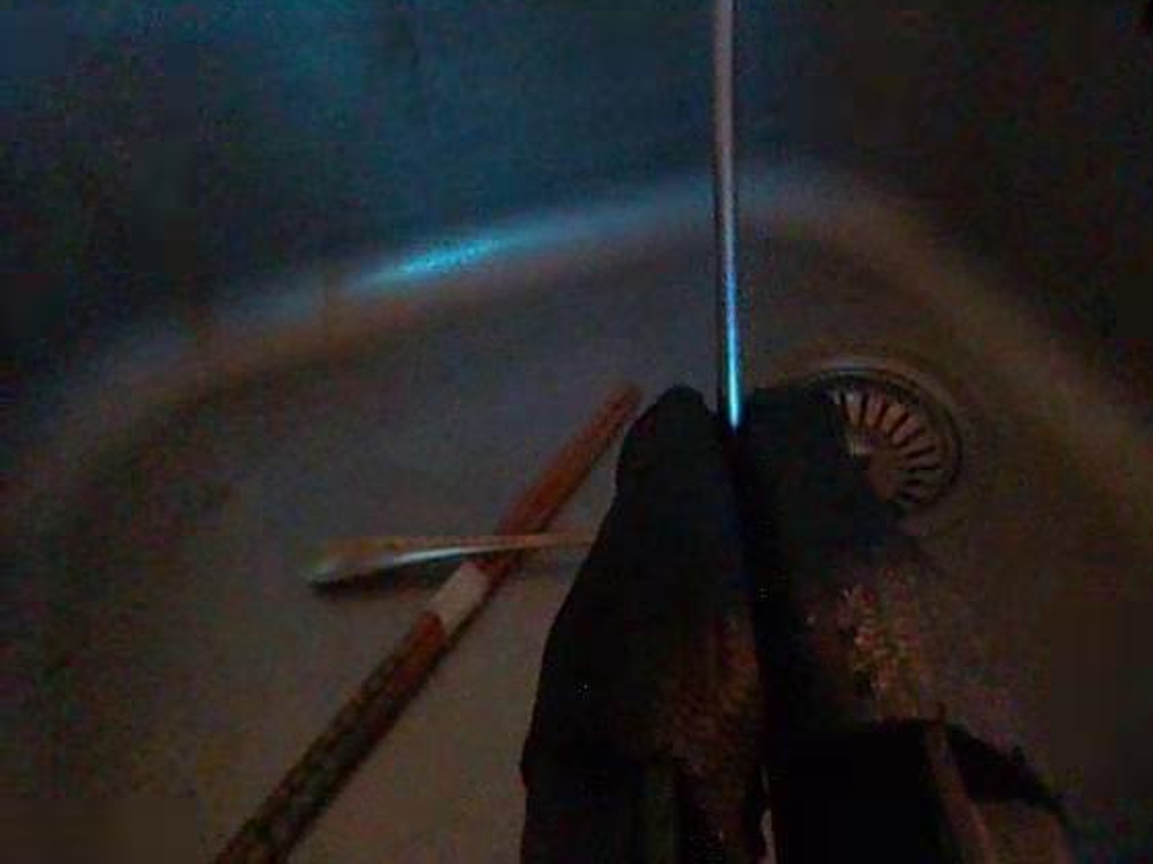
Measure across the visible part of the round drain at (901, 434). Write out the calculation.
Actual size ≈ 7.0 cm
Opposite edges: (859, 370), (944, 498)
Size in the image = √((944 − 859)² + (498 − 370)²) = 154 px
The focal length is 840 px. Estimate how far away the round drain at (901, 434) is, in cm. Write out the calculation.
Depth = focal length × actual size ÷ size in the image = 840 × 7.0 ÷ 154 = 38.2 cm
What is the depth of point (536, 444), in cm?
35.6
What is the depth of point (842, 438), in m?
0.087
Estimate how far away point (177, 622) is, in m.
0.305
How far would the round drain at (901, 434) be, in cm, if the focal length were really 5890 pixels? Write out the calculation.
Depth = focal length × actual size ÷ size in the image = 5890 × 7.0 ÷ 154 = 267.7 cm
